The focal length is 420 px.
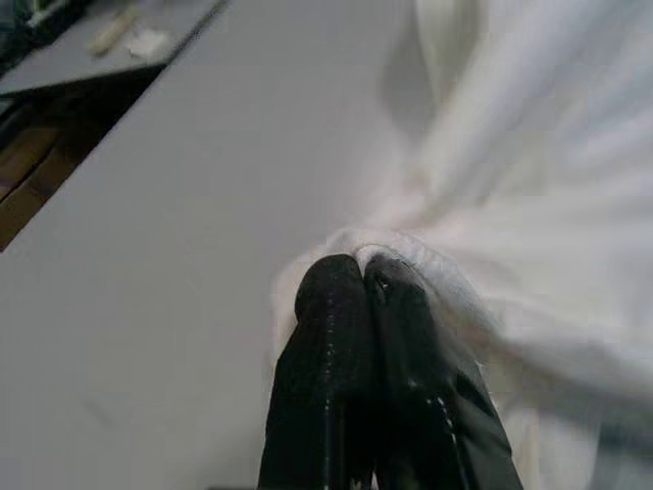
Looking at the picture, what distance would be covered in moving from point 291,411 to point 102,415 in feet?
0.796

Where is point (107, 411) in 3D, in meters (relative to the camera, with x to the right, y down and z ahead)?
(-0.133, 0.096, 0.247)

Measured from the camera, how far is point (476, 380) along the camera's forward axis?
64mm

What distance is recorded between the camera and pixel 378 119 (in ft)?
0.957

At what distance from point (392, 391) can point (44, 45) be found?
1217 mm

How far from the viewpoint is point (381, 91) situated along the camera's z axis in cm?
31.0

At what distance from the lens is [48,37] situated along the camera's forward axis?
938 millimetres

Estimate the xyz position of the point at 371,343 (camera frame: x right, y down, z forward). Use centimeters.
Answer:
(0.7, 1.5, 6.7)

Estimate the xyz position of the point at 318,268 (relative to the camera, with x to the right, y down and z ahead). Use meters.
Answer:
(-0.002, 0.004, 0.086)

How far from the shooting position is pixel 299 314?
7.7cm

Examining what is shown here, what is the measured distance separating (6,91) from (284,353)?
1.095 metres

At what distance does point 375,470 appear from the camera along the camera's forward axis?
2.49 inches

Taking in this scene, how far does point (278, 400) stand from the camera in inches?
2.43

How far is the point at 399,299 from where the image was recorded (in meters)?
0.073

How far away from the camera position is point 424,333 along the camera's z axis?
2.56 inches

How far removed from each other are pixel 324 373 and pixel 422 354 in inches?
0.58
